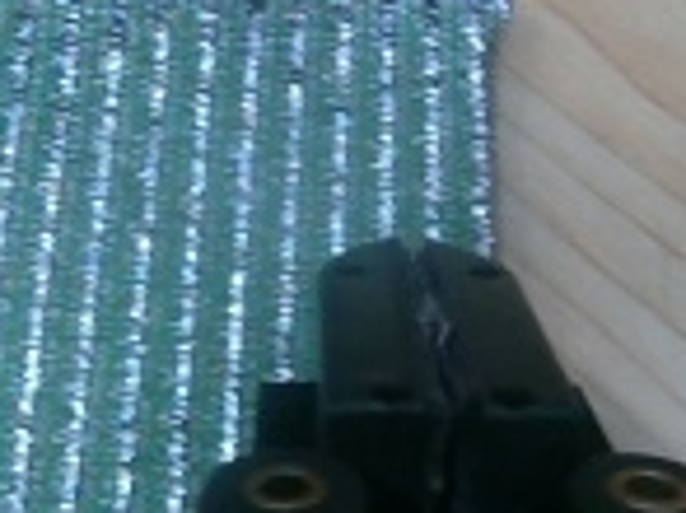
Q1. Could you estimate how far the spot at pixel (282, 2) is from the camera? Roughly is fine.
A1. About 6 in

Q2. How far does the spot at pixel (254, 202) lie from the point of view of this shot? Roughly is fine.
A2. About 6 in

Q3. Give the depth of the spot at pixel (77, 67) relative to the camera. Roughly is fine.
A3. About 6 in

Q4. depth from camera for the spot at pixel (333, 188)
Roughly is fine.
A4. About 6 in

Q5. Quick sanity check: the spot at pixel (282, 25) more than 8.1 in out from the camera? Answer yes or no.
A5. No

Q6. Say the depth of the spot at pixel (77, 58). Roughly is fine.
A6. About 6 in

